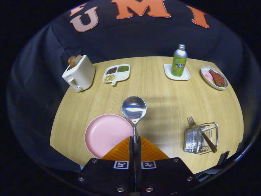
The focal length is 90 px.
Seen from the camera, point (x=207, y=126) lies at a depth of 0.185 m.
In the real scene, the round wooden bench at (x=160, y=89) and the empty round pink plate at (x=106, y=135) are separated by 0.317 m, point to point.
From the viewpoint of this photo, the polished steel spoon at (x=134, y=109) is 0.144 m away.
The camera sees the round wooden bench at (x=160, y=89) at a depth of 0.384 m.
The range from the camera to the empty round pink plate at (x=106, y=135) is 0.305 m.
